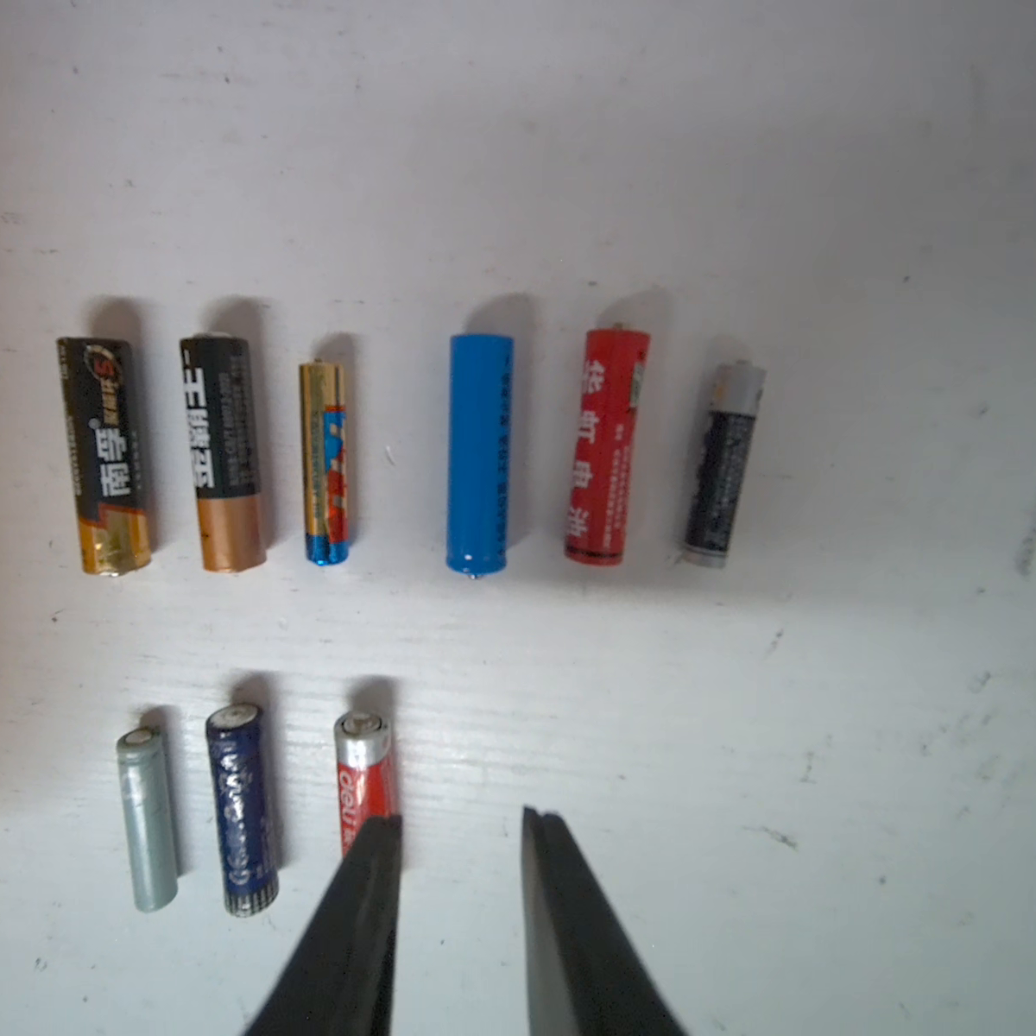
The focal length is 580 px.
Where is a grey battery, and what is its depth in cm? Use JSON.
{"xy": [145, 779], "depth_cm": 14.2}
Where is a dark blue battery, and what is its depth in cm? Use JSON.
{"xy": [479, 401], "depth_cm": 12.1}
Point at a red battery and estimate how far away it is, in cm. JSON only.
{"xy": [617, 350], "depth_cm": 11.9}
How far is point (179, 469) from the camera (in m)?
0.14
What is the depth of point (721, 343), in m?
0.13
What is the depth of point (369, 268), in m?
0.13
